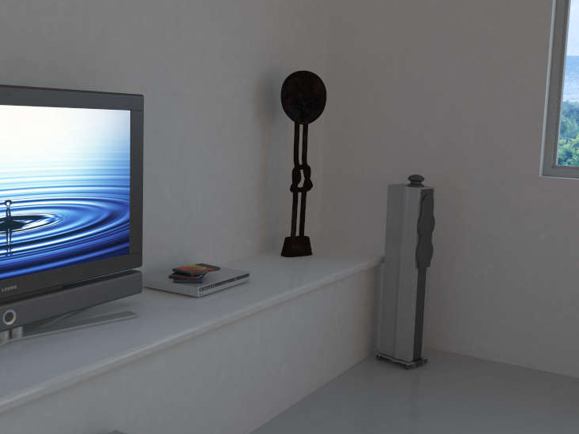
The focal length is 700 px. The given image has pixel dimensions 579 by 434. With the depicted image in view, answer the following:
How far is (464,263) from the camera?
4.49 meters

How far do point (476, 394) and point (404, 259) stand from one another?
88 cm

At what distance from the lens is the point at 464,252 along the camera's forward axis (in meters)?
4.48

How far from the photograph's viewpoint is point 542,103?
4139 millimetres

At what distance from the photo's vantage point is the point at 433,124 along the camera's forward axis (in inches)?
177

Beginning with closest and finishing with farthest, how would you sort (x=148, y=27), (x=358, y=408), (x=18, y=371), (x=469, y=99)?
(x=18, y=371) → (x=148, y=27) → (x=358, y=408) → (x=469, y=99)

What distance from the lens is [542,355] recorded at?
169 inches

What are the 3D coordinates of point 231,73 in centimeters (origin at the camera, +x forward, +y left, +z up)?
(394, 32, 81)

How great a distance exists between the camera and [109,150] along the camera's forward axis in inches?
113

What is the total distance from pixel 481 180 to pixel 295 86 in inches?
51.9

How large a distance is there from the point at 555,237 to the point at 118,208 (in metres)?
2.63

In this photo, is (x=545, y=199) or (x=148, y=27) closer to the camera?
(x=148, y=27)

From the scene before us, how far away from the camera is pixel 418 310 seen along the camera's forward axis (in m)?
4.26

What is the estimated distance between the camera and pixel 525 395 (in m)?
3.89

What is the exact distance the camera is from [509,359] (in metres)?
4.40

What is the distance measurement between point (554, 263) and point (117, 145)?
271cm

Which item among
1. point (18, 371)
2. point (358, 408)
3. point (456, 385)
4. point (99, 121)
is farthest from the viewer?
point (456, 385)

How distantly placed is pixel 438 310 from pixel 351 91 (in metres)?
1.59

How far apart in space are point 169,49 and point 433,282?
2298 millimetres

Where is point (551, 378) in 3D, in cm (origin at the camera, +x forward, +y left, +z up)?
(417, -158, -97)

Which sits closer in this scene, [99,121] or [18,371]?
[18,371]

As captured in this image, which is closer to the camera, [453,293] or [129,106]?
[129,106]

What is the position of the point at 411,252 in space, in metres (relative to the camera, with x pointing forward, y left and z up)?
(4.19, -0.73, -0.22)
